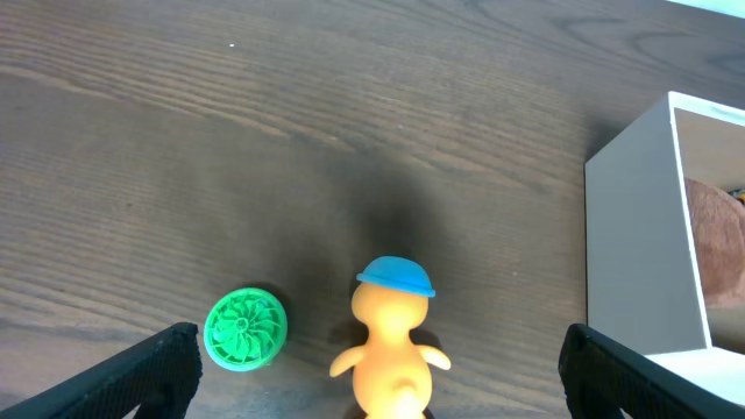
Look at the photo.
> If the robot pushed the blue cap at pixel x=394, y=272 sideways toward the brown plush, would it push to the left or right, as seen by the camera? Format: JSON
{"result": "right"}
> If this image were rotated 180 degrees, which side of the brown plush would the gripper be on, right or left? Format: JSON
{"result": "right"}
